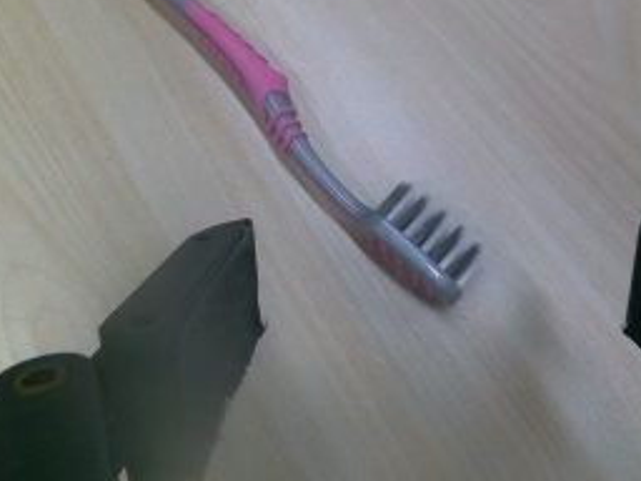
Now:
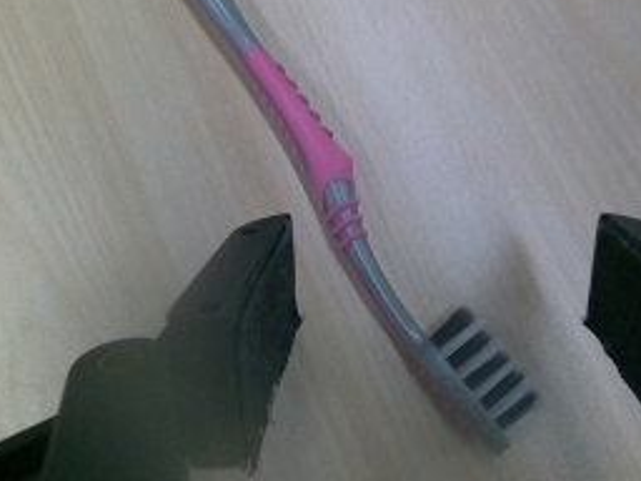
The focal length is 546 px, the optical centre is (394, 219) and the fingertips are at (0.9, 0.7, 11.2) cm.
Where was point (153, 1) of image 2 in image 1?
out of view
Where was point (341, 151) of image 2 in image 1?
[275, 71]
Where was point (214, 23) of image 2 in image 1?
out of view
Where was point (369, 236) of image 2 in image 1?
[310, 138]
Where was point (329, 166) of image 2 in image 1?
[264, 83]
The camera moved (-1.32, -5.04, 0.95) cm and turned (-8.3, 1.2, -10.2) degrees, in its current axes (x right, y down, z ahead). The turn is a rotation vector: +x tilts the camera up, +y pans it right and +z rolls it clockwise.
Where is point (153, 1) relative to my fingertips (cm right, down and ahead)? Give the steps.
Same point in image 1: out of view, so can't triangulate
Depth ≈ 13.6 cm
Right of the camera = (x − centre x) × depth ÷ focal length = (153 − 394) × 13.6 ÷ 546 = -6.0 cm
Down from the camera = (y − centre y) × depth ÷ focal length = (1 − 219) × 13.6 ÷ 546 = -5.4 cm
Offset = (right, down, depth) − fingertips = (-6.0, -5.4, 13.6) − (0.9, 0.7, 11.2) = (-6.9, -6.1, 2.4) cm
Would the fingertips close on that exact spot? no
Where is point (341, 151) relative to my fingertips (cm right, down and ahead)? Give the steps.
Same point in image 1: (275, 71)
Lens distortion: small
Corrected for the turn = (275, 71) rotated by (8.3, -1.2, 10.2) degrees = (293, -40)
Disparity in y = -40 − 151 = -191 px
Pixels from centre = -40 − 219 = -259 px
Depth = (focal length × move down − pixels from centre × move ahead) ÷ disparity = (546 × (-5.04) − (-259) × 0.95) ÷ (-191) = (-2751.84 − (-246.05)) ÷ (-191) = -2505.79 ÷ (-191) = 13.1 cm
Right of the camera = (x − centre x) × depth ÷ focal length = (341 − 394) × 13.1 ÷ 546 = -1.3 cm
Down from the camera = (y − centre y) × depth ÷ focal length = (151 − 219) × 13.1 ÷ 546 = -1.6 cm
Offset = (right, down, depth) − fingertips = (-1.3, -1.6, 13.1) − (0.9, 0.7, 11.2) = (-2.2, -2.3, 1.9) cm
Would the fingertips close on that exact spot? no
